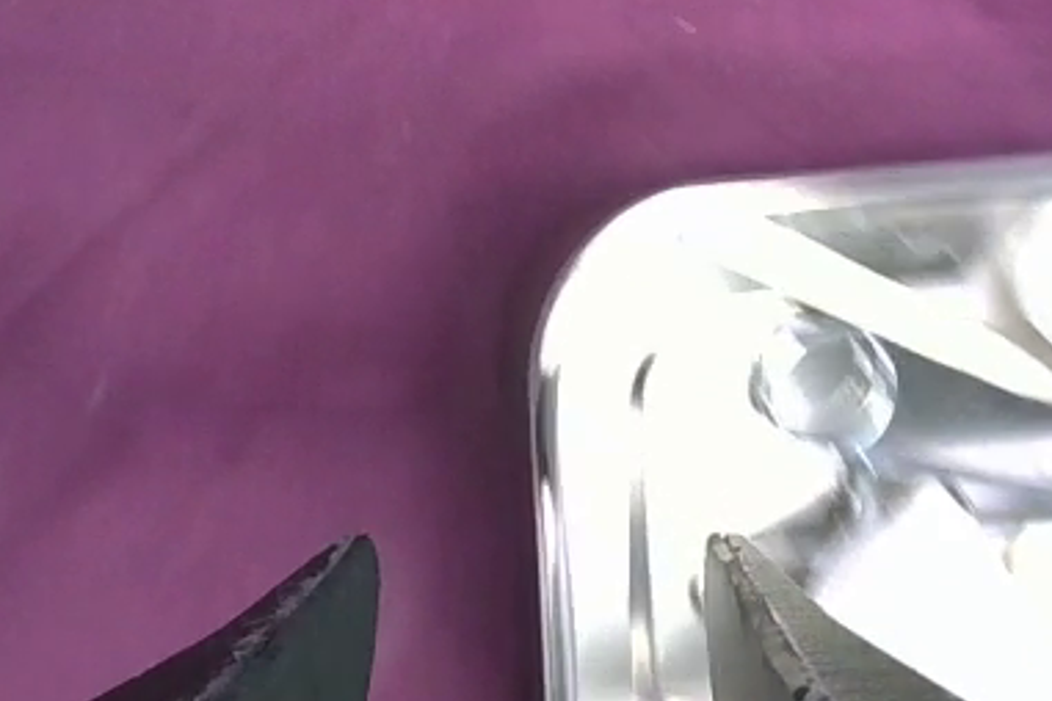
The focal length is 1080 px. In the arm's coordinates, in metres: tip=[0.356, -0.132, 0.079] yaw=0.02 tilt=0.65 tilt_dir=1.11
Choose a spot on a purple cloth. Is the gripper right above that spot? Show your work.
Purple cloth: at (189, 62)
Spot straight below the gripper: (443, 413)
Gap right in the picture: about -0.041 m
Gap up in the picture: about 0.065 m
Picture right, in the arm's axes = (cos(yaw), sin(yaw)) = (cos(0.02), sin(0.02)) = (1.000, 0.020)
Picture up, in the arm's axes = (-sin(yaw), cos(yaw)) = (-0.020, 1.000)
Move = gap right * picture right + gap up * picture up = -0.041 * (1.000, 0.020) + 0.065 * (-0.020, 1.000) = (-0.042, 0.064) m
Target = tip + move = (0.356, -0.132) + (-0.042, 0.064) = (0.314, -0.068) m
Distance to move = sqrt((-0.042)^2 + 0.064^2) = 0.077 m
Lined up (within 0.02 m)? 0.077 >= 0.02, so no
